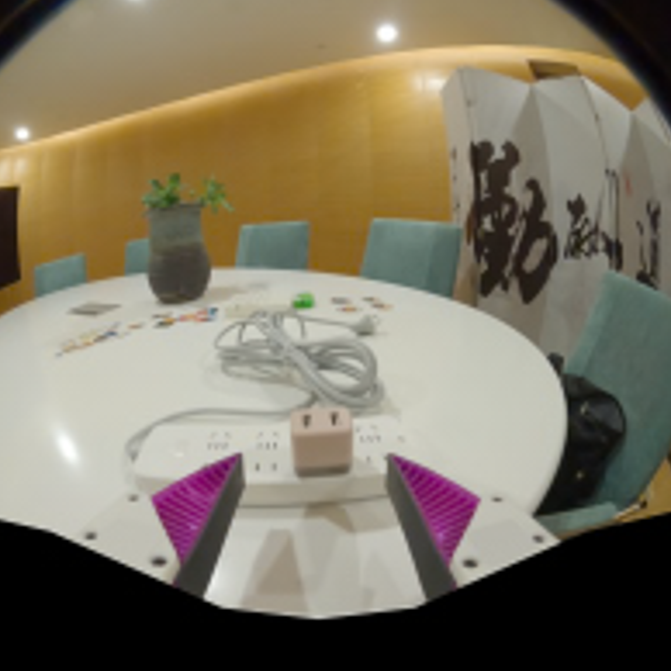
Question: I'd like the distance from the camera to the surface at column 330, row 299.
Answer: approx. 0.784m

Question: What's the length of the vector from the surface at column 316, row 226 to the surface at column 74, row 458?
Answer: approx. 2.779m

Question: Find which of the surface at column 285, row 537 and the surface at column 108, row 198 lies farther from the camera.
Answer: the surface at column 108, row 198

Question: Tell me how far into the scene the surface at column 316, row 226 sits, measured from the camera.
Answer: approx. 2.728m

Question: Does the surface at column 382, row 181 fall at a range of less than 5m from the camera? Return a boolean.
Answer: true

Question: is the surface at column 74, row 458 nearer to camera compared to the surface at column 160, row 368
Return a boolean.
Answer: true

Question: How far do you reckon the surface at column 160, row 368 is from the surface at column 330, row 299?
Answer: approx. 0.475m

